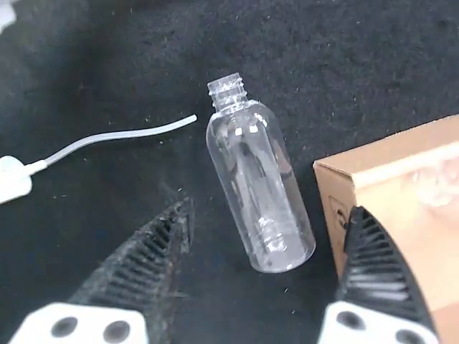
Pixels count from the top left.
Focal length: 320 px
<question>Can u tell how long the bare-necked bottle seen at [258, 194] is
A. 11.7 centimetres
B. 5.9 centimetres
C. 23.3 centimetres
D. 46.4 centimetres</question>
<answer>A. 11.7 centimetres</answer>
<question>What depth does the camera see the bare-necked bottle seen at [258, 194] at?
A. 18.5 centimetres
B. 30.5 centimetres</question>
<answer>A. 18.5 centimetres</answer>
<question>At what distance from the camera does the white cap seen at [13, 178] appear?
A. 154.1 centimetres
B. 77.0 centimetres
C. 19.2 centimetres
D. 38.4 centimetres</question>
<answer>C. 19.2 centimetres</answer>
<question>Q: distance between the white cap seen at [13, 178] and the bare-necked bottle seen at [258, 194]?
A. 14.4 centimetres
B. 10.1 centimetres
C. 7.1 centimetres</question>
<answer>A. 14.4 centimetres</answer>
